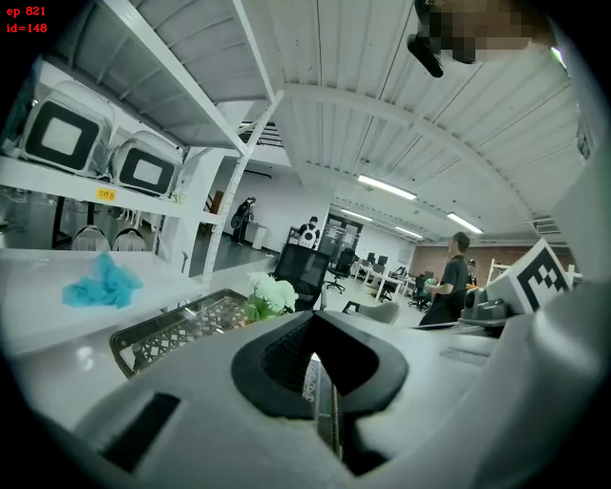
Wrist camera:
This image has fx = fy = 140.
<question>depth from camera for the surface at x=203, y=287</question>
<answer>Approximately 0.71 m.</answer>
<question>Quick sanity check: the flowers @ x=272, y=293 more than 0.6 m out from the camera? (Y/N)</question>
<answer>N</answer>
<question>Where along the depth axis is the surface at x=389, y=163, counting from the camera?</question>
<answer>Close to 2.36 m.</answer>
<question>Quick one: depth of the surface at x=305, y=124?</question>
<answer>2.07 m from the camera.</answer>
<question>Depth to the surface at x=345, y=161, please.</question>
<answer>Approximately 2.85 m.</answer>
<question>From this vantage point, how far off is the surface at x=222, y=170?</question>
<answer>Looks like 3.97 m.</answer>
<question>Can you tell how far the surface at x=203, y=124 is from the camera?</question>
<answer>Maybe 0.48 m.</answer>
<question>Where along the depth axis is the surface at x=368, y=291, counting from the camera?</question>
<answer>Maybe 4.24 m.</answer>
